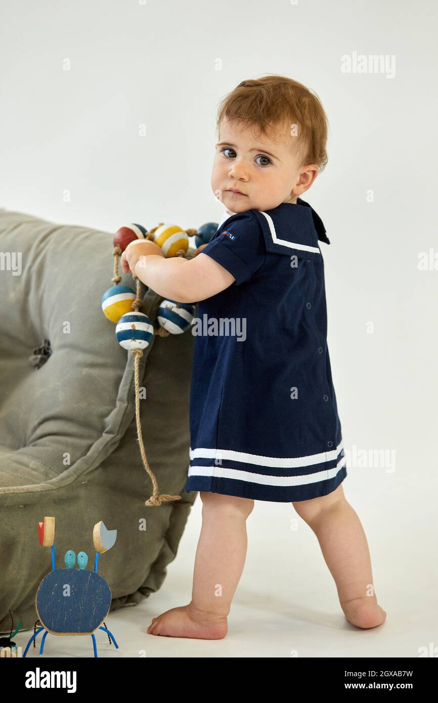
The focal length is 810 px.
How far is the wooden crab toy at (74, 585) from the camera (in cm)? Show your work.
Edge pixels: (97, 523), (96, 657)
Real size ≈ 20.8 cm
Size in the image = √((97 - 96)² + (657 - 523)²) = 134 px
Depth = focal length · real size / size in the image = 810 · 20.8 / 134 = 125.7 cm
